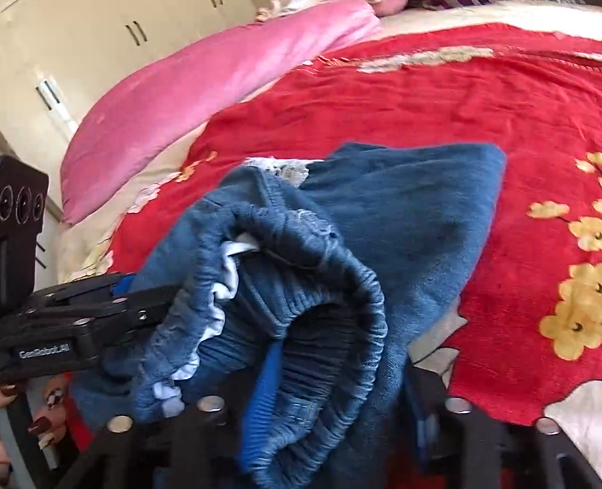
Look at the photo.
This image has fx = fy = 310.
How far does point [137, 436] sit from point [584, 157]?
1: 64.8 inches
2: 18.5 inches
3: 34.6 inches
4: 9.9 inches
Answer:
4
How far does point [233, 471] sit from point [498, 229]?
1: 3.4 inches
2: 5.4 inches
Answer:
2
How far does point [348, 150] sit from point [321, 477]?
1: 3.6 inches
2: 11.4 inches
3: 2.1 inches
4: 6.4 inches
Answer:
4
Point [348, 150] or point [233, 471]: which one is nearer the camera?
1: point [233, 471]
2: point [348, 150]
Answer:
1
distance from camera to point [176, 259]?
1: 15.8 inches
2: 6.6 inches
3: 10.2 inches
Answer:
2
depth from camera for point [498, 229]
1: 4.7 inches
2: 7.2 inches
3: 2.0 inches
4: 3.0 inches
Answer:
1
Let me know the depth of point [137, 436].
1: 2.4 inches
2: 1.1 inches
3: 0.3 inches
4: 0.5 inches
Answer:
1
